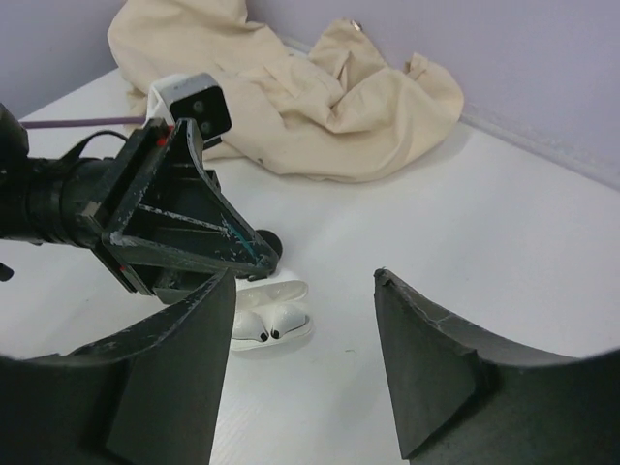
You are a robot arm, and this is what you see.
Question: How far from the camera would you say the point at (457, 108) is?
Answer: Roughly 48.6 cm.

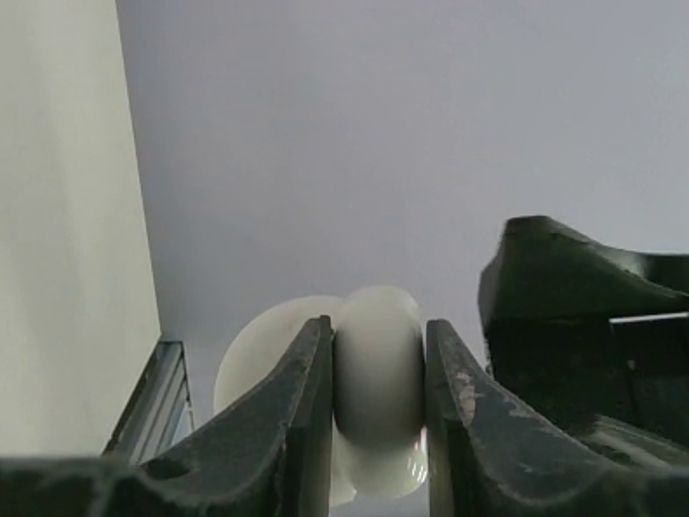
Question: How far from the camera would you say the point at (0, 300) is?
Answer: Roughly 38.8 cm.

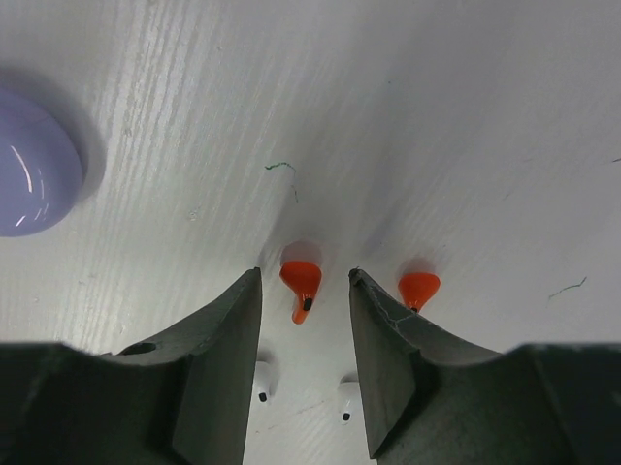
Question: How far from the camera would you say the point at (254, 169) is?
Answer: Roughly 13.4 cm.

